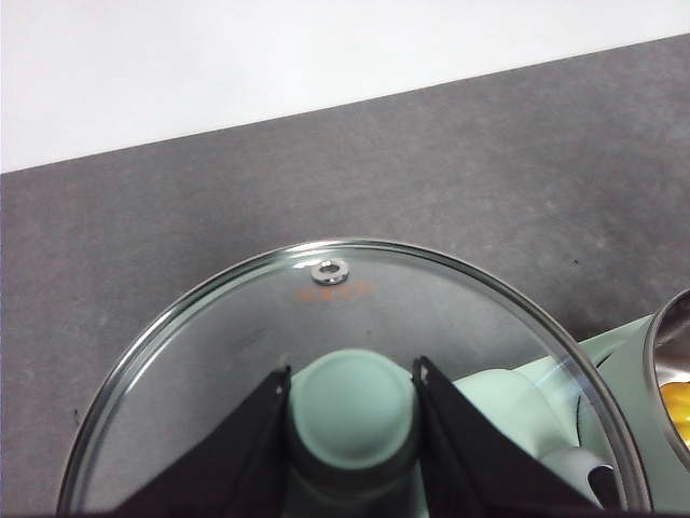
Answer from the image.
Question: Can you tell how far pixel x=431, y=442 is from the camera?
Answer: 9.7 centimetres.

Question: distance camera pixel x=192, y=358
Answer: 15.4 centimetres.

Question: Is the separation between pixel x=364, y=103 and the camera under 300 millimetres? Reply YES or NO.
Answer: NO.

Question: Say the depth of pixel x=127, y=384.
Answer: 14.8 centimetres.

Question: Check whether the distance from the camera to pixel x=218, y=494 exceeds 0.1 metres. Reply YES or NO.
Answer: NO.

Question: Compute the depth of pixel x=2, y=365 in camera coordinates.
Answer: 38.1 centimetres.

